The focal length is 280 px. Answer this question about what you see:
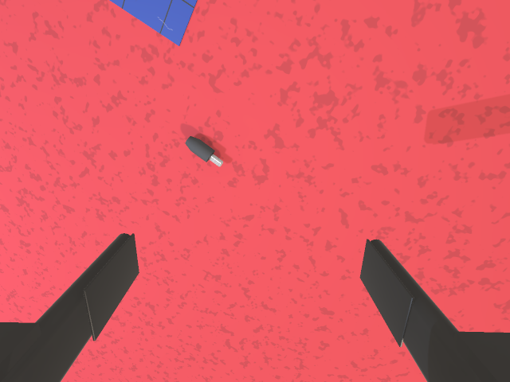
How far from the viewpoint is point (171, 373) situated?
0.369 metres

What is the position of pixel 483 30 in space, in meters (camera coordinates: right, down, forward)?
(0.133, -0.093, 0.163)

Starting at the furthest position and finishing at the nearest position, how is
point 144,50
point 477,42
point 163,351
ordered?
point 163,351 → point 144,50 → point 477,42

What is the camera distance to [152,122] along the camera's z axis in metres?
0.229

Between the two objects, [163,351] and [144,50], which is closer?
[144,50]

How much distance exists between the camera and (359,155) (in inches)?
8.11

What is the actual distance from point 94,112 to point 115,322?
25.9 cm

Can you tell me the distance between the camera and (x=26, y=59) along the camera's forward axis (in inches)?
9.04

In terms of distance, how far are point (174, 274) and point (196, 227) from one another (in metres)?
0.067

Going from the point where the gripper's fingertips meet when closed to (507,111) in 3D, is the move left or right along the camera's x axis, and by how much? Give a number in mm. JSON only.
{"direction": "right", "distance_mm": 161}

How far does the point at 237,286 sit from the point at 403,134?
0.201 meters

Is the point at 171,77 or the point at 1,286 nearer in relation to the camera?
the point at 171,77

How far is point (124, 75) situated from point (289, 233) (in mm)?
184

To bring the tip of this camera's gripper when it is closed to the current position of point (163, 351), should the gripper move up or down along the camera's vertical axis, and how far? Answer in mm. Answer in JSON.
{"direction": "down", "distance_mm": 176}

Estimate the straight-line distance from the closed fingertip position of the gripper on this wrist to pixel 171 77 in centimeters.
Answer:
16.1

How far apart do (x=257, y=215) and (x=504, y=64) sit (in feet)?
0.631

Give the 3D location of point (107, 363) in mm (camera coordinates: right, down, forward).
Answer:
(-204, 239, 390)

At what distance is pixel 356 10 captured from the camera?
172 millimetres

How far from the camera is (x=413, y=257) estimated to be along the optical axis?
23.0 cm

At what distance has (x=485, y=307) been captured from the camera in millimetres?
235

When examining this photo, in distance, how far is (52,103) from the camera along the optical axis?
0.793 ft

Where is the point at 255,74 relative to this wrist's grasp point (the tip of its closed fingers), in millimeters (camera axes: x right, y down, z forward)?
(2, -108, 85)

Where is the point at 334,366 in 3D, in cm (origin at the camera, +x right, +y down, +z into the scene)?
(8.6, 18.8, 30.0)

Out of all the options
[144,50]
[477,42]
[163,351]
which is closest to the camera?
[477,42]

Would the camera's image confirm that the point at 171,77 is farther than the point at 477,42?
Yes

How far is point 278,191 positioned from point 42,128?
22.1 cm

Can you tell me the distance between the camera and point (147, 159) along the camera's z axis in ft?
0.802
